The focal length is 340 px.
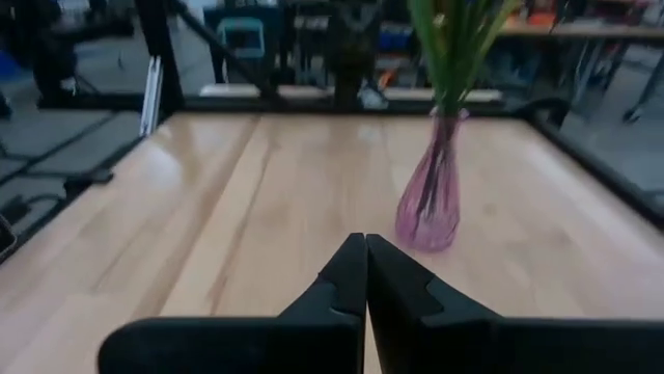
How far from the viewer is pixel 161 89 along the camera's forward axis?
0.662 metres

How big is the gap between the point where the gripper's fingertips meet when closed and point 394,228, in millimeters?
305

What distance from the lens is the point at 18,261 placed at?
1.114ft

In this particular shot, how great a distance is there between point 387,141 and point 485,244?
0.896ft

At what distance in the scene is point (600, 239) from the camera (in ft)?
1.289

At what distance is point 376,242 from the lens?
0.322 ft

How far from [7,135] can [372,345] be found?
348.9cm

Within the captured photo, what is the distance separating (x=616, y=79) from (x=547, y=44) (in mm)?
1103

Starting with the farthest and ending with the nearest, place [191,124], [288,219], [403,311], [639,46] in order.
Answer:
[639,46]
[191,124]
[288,219]
[403,311]

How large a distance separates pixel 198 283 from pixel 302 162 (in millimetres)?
259

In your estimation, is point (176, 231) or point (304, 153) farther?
point (304, 153)

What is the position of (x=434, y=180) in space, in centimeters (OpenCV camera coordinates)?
(9.9, -0.8, 33.1)

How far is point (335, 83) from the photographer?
674mm

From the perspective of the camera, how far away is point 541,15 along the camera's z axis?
3.154 meters

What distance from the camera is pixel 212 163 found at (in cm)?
51.9

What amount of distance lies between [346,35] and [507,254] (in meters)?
0.360

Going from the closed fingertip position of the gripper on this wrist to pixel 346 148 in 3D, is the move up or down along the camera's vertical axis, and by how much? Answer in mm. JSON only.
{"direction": "up", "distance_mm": 87}

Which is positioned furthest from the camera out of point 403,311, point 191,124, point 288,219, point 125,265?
point 191,124

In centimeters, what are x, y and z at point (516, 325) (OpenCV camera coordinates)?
(1.9, 1.5, 3.5)

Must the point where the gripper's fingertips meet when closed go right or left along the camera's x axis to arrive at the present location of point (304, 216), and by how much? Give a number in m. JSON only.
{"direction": "left", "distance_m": 0.047}

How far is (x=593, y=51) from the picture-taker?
11.091ft

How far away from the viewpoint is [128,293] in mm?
309

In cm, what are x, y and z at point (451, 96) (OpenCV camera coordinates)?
(10.2, -8.0, 28.9)

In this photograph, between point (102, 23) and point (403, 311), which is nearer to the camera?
point (403, 311)

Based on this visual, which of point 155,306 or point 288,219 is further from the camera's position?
point 288,219

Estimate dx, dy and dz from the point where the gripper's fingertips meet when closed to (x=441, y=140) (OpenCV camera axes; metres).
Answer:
(0.090, -0.063, 0.206)

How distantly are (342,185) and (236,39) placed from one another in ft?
8.876
